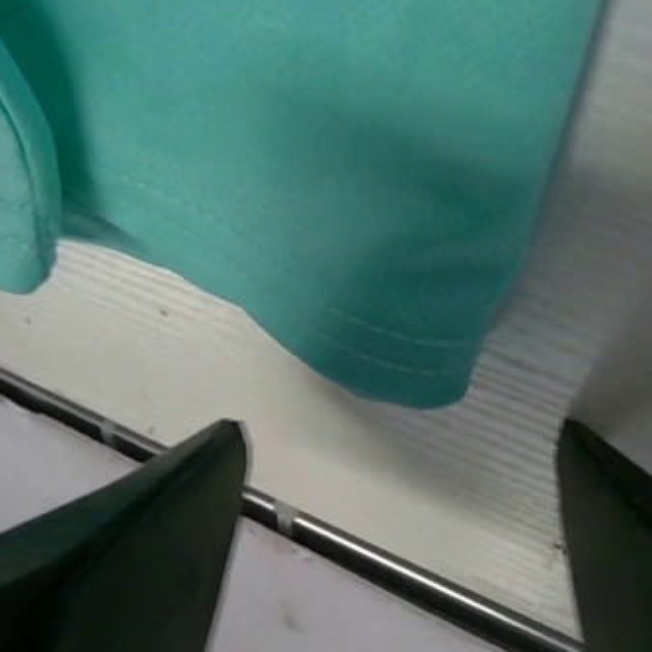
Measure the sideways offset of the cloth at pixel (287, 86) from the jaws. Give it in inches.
Left: 0.6 inches.
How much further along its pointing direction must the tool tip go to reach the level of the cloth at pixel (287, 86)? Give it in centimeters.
1.9 centimeters.
